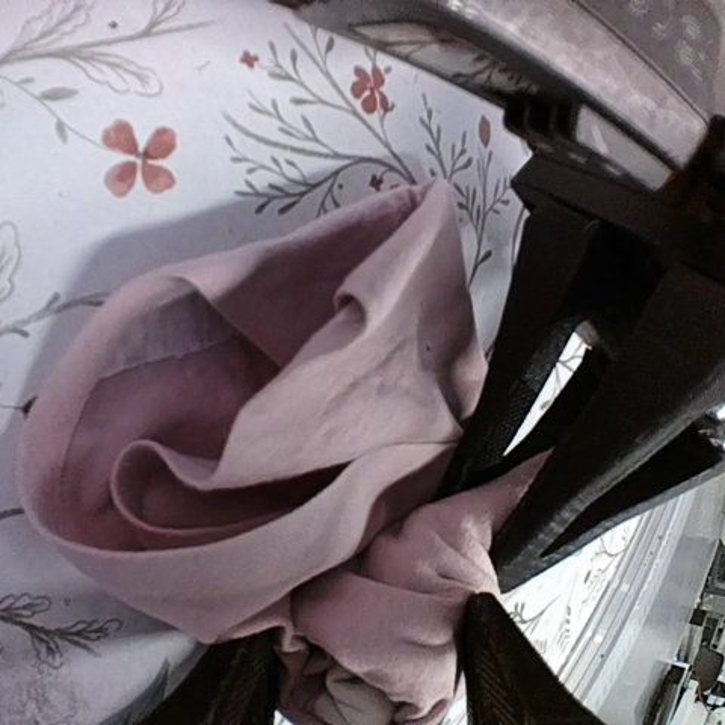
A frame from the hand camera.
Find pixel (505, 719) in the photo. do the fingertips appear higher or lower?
In the photo, the fingertips appear higher than pixel (505, 719).
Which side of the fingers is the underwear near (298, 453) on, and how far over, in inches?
From here, 0.4 inches to the left.
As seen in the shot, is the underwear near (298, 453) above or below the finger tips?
In the shot, the underwear near (298, 453) is above the finger tips.
